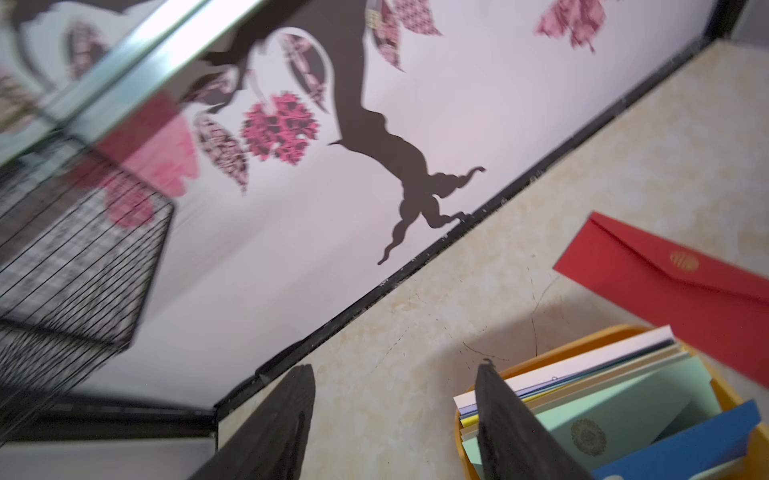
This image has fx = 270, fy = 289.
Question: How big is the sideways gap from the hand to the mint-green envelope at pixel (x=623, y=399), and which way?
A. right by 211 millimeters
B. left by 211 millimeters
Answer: A.

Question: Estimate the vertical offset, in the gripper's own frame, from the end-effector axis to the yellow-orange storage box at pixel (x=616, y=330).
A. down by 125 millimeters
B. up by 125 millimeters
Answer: A.

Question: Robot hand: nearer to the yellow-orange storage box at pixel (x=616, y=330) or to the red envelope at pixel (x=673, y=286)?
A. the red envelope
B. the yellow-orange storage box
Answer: B.

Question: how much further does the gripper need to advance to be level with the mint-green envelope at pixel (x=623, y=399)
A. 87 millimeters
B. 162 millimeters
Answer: A.

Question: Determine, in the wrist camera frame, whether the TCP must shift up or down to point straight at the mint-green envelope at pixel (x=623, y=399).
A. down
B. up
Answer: A.

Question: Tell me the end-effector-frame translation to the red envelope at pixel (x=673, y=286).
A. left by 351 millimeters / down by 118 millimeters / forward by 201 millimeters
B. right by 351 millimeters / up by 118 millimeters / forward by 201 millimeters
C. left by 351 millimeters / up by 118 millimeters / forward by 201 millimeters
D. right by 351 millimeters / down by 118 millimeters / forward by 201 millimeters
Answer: D.

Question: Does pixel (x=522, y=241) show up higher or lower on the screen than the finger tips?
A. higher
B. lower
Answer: A.

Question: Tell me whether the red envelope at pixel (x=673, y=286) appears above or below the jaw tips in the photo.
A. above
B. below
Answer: A.

